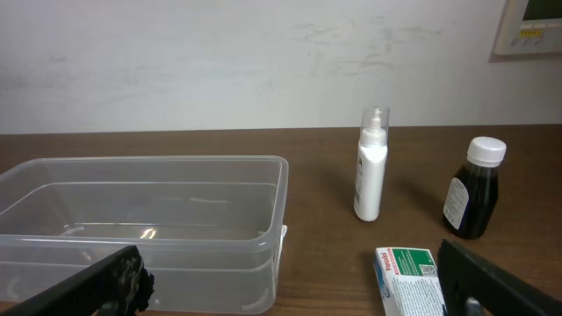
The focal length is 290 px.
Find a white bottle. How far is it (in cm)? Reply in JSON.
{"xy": [373, 149], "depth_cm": 31.0}
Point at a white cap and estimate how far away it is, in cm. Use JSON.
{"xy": [486, 148], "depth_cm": 27.3}
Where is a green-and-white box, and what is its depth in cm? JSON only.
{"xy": [405, 264], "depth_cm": 25.7}
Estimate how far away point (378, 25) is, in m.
0.53
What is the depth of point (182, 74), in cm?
60.4
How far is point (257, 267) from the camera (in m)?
0.22
